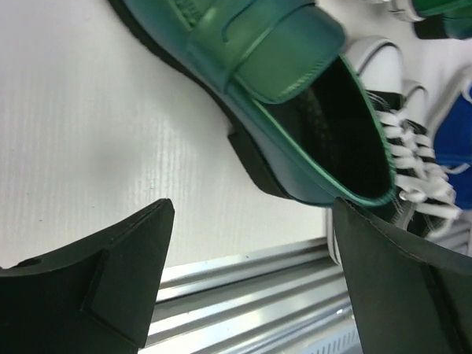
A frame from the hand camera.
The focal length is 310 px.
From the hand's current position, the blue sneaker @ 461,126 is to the right.
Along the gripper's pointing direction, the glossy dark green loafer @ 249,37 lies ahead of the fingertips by 67 mm.
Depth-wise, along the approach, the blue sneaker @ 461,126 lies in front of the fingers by 239 mm.
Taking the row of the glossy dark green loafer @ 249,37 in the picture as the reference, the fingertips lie below it.
